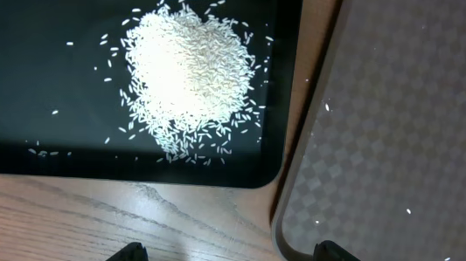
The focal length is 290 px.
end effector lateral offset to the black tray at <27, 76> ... left: 169 mm
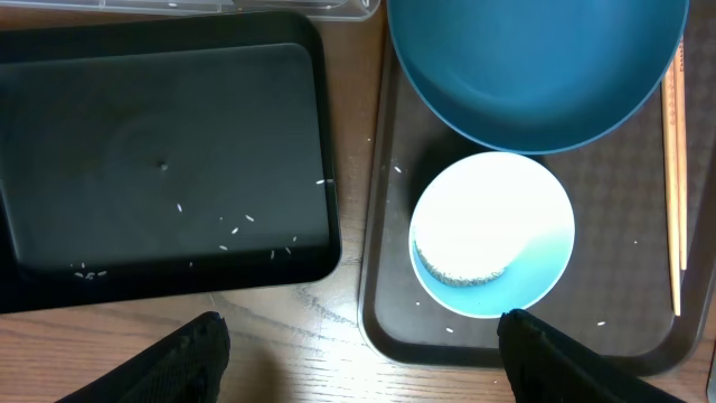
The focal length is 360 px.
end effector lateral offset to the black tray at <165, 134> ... left: 152 mm
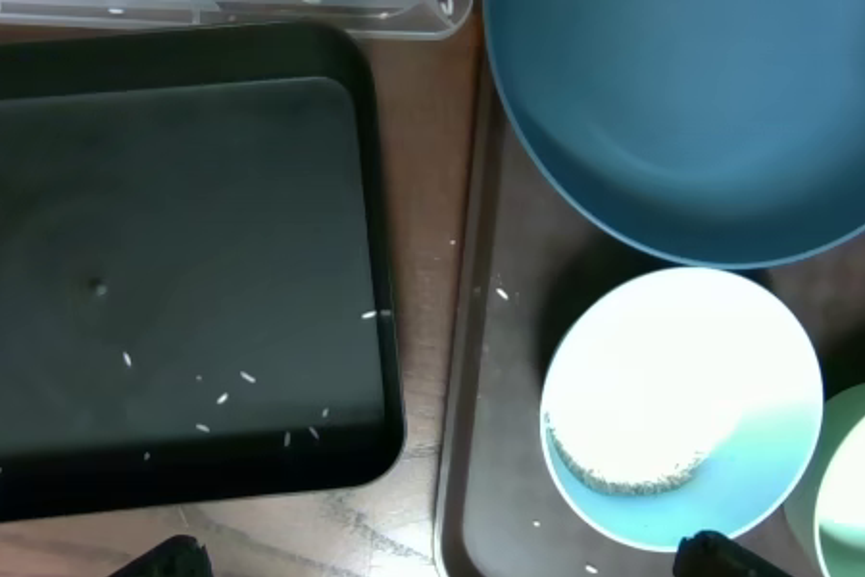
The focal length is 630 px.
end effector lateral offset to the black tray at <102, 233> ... left: 152 mm
